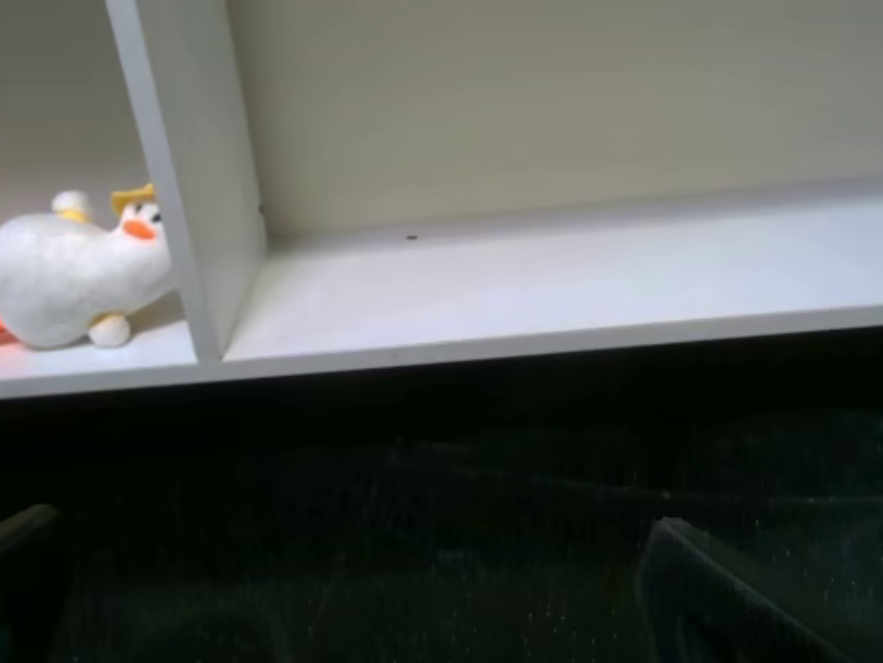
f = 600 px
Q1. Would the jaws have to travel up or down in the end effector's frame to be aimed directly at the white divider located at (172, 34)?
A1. up

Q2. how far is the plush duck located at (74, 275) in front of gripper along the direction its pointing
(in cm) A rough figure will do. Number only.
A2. 22

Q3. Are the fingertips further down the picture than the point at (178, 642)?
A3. no

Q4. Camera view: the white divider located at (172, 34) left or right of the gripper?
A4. left

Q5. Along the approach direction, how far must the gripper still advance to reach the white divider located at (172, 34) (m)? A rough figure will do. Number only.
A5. 0.24

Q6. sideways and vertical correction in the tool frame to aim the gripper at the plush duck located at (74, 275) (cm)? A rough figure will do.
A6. left: 15, then down: 5

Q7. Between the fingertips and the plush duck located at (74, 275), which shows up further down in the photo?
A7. the fingertips

